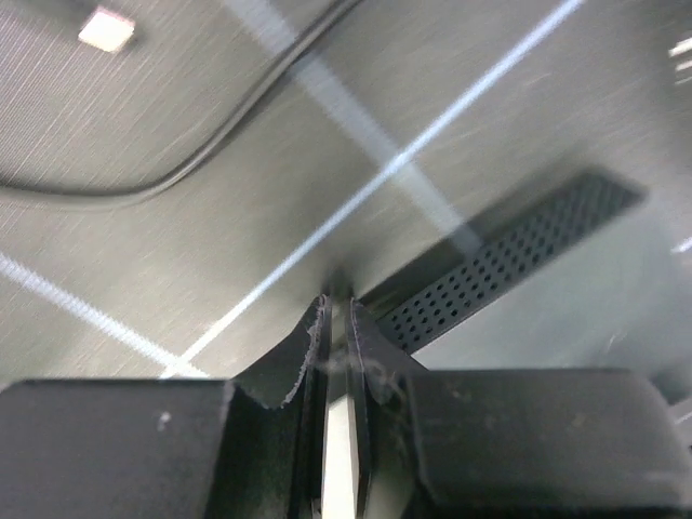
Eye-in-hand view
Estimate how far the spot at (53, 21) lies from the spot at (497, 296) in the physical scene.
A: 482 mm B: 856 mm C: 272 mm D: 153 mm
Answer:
D
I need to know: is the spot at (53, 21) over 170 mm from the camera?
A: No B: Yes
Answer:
A
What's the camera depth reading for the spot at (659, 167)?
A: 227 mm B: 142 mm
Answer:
B
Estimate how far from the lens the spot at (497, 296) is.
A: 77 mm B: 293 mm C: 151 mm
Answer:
C
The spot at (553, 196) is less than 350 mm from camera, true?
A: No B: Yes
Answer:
B
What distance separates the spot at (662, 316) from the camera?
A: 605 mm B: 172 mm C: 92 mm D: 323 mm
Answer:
B
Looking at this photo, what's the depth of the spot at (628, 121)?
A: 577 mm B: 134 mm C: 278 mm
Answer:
B
